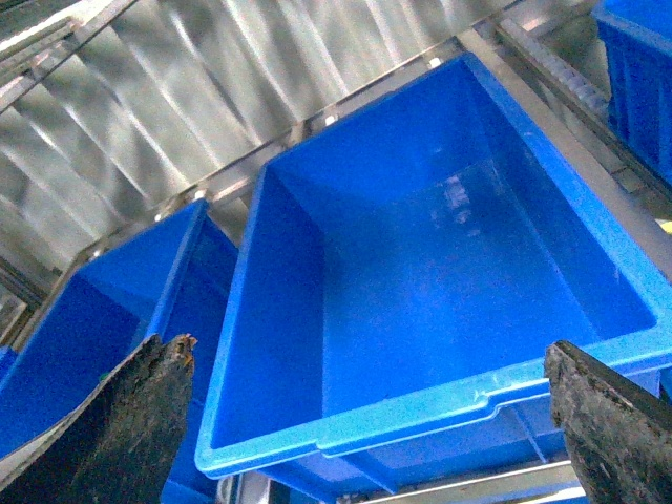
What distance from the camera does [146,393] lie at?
7.8 cm

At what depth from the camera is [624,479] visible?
75 mm

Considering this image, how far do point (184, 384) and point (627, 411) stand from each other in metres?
0.09

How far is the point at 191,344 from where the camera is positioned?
10.6 centimetres

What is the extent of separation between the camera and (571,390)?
0.279 feet

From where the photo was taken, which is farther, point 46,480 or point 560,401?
point 560,401

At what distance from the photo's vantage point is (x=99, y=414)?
69 millimetres

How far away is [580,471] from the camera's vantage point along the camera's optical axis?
0.09m

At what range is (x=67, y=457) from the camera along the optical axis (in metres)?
0.06

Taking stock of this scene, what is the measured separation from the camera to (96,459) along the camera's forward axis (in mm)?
66

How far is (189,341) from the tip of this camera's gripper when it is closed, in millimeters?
44

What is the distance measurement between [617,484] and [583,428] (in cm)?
1.1

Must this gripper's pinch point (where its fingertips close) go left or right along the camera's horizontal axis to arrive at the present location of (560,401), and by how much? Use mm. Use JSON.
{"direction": "right", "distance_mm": 41}

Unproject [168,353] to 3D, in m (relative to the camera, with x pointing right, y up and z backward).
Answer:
(-0.036, -0.021, -0.090)

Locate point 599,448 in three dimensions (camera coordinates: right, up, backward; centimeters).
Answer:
(5.2, -3.8, -8.1)

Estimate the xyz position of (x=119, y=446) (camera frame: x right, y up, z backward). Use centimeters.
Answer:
(-3.7, -3.3, -7.1)

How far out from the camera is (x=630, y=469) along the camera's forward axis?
72 mm

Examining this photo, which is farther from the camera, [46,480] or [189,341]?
[189,341]

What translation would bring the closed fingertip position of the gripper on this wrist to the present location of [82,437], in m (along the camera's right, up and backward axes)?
(-0.048, -0.006, 0.035)
